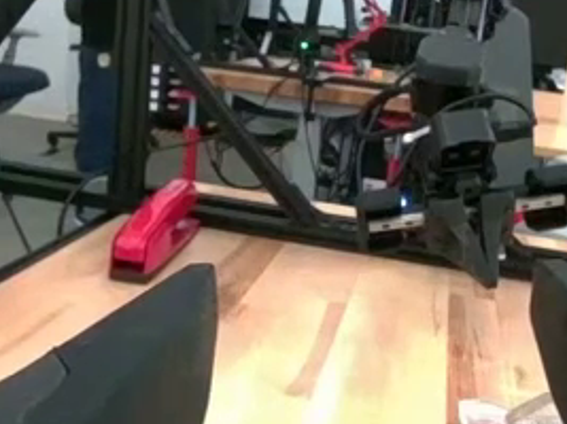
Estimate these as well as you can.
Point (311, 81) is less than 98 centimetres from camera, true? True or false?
false

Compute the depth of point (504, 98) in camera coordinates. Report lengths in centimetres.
55.2 centimetres

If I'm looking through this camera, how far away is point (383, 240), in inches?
23.3 inches

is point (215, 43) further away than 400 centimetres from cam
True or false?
false

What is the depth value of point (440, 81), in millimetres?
579 millimetres

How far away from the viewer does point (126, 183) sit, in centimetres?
82.3 centimetres

